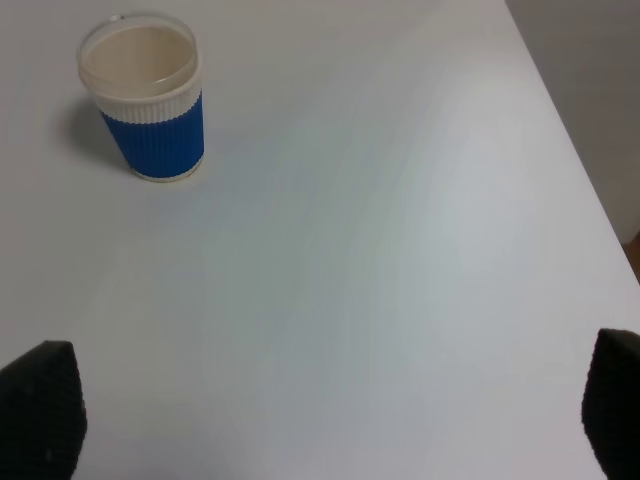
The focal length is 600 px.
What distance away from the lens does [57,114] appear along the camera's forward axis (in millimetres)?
500

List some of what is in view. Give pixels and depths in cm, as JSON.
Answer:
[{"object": "blue-sleeved cup", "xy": [151, 100], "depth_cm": 38.8}]

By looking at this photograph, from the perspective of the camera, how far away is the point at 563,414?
1.216 feet

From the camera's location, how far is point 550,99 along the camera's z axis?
0.541 m

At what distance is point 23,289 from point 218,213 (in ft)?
0.461

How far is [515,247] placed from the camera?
444 millimetres

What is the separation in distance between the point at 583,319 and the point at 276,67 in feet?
1.094

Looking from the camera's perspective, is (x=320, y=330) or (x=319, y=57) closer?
(x=320, y=330)

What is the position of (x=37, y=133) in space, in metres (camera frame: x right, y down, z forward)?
(-0.225, -0.088, 0.488)

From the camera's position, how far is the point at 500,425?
14.37 inches

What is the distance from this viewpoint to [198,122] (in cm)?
44.0

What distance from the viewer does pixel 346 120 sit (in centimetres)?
51.5

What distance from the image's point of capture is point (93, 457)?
344 millimetres

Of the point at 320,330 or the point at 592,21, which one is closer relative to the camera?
the point at 320,330

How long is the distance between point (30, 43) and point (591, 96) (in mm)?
742

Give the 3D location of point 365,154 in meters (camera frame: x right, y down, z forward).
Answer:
(0.039, -0.073, 0.493)

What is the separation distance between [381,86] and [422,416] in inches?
11.87

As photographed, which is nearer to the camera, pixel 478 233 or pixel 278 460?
pixel 278 460
